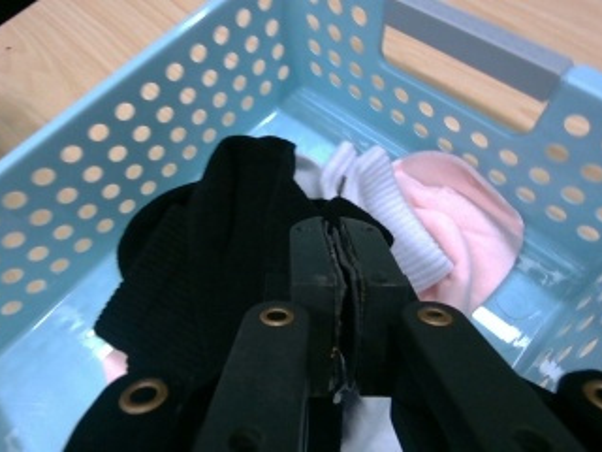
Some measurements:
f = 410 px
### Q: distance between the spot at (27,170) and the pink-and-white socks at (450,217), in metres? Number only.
0.186

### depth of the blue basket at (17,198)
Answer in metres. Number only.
0.170

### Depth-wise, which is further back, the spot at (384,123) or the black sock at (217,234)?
spot at (384,123)

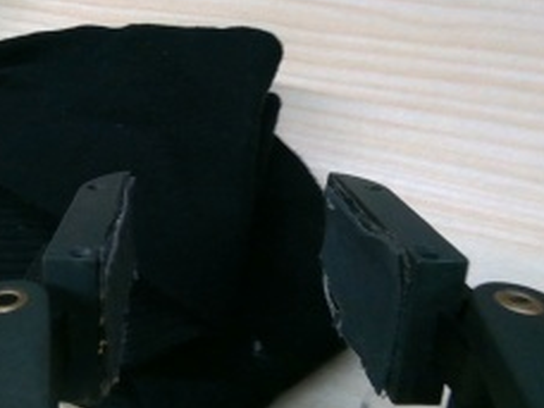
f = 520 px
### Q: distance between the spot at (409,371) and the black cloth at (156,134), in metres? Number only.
0.121

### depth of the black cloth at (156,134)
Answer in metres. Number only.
0.174

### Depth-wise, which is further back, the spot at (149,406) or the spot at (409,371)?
spot at (149,406)

